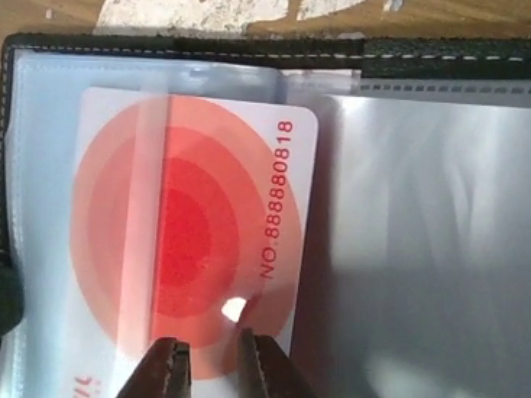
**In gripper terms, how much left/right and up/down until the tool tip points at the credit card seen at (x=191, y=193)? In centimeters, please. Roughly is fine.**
0 to the left and 2 up

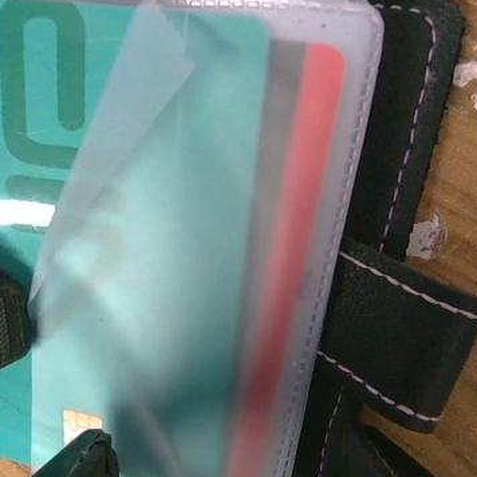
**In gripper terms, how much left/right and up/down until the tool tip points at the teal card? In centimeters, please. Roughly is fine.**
3 to the left and 6 up

